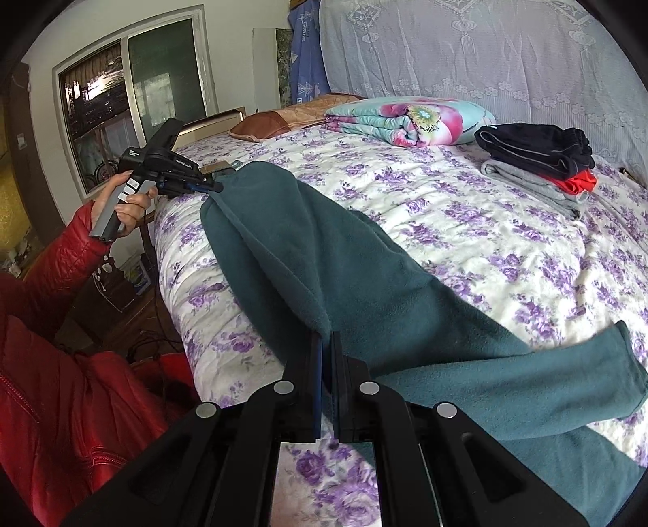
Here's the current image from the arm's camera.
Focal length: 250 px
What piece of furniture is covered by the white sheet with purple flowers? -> Bed
Which one is closer up, pixel (219, 187) or pixel (209, 144)? -> pixel (219, 187)
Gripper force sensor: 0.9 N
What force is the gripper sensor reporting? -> 0.9 N
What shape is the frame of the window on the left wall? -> Roughly rectangular
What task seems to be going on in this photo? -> Someone is using hand-held grippers to fold or spread out a garment.
Which is the far one, pixel (354, 232) or the folded floral quilt at (409, 120)? -> the folded floral quilt at (409, 120)
What's the range from the camera to pixel (139, 142)? -> roughly 1.216 m
